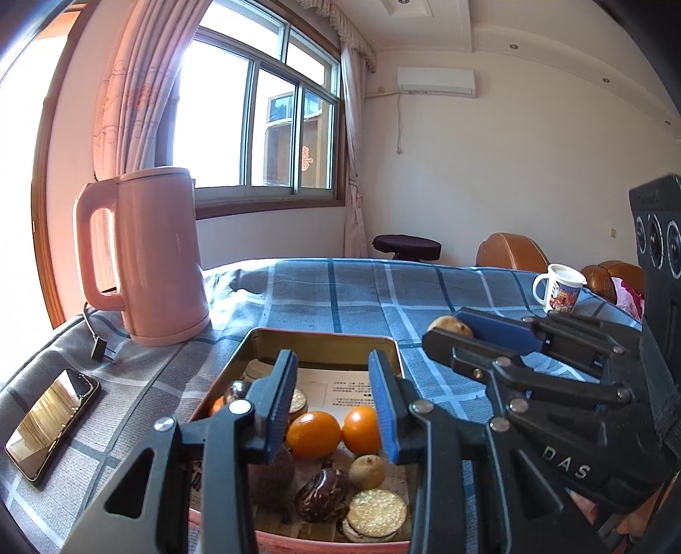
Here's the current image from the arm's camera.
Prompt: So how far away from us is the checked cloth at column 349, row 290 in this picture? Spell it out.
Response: Forty-four centimetres

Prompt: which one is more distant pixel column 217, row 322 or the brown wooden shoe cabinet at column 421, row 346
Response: Can't see any brown wooden shoe cabinet

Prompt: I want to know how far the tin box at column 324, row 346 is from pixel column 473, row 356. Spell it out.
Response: Eighteen centimetres

